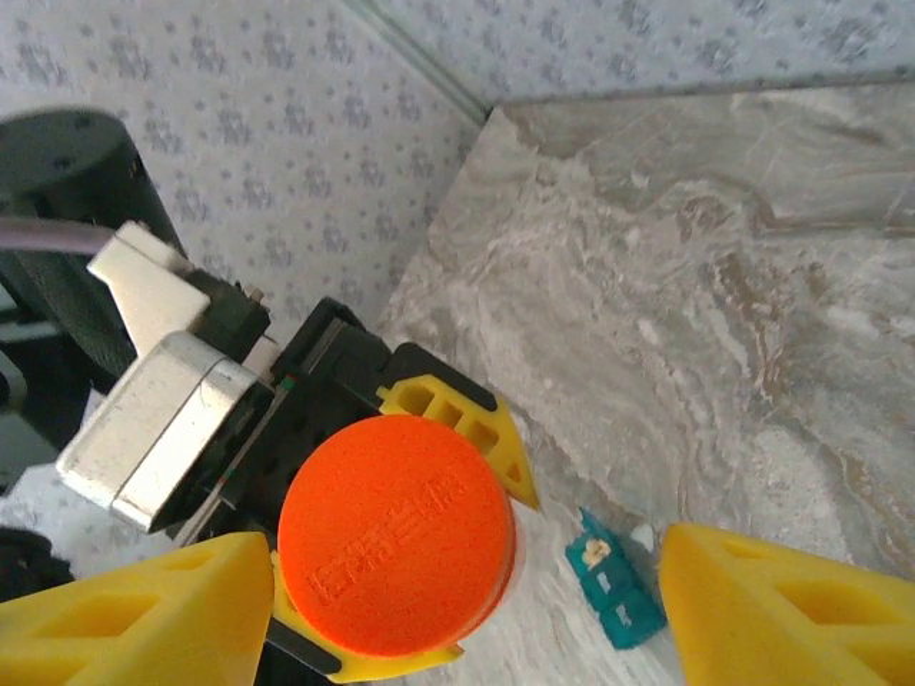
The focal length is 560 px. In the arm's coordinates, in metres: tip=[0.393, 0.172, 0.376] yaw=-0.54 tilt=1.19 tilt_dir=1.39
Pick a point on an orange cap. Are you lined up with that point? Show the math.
Orange cap: at (398, 520)
Spot straight below the gripper: (889, 675)
Error right in the image ≈ -0.021 m
Error up in the image ≈ 0.012 m
Image right, in the arm's axes = (cos(yaw), sin(yaw)) = (cos(-0.54), sin(-0.54)) = (0.858, -0.514)
Image up, in the arm's axes = (-sin(yaw), cos(yaw)) = (0.514, 0.858)
Move = error right × image right + error up × image up = -0.021 × (0.858, -0.514) + 0.012 × (0.514, 0.858) = (-0.012, 0.021) m
Goal = tip + move = (0.393, 0.172) + (-0.012, 0.021) = (0.381, 0.193) m
Distance to move = √((-0.012)² + 0.021²) = 0.024 m
Lined up (within 0.02 m)? 0.024 ≥ 0.02, so no
